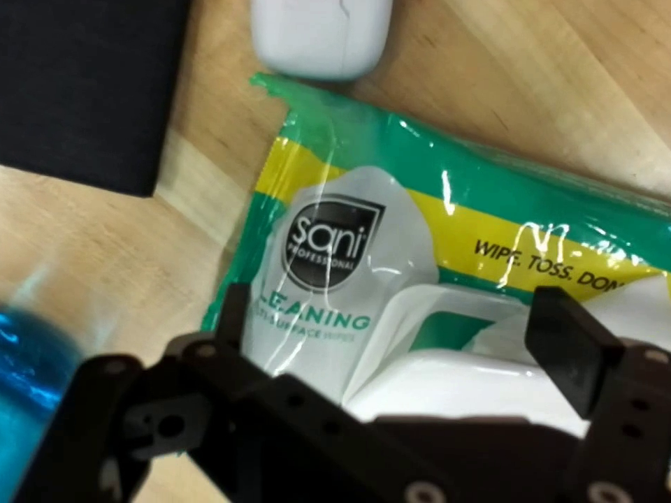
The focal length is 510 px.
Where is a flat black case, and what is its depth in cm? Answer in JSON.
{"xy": [19, 84], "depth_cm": 18.5}
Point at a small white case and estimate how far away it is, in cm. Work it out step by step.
Position in the image: (323, 35)
Opposite edges: (252, 40), (386, 40)
Apparent size = 386 - 252 = 134 px
True size ≈ 4.5 cm
Depth = focal length * true size / apparent size = 510 * 4.5 / 134 = 17.1 cm
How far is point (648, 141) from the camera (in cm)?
21.1
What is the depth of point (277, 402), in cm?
9.1
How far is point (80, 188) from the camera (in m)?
0.22
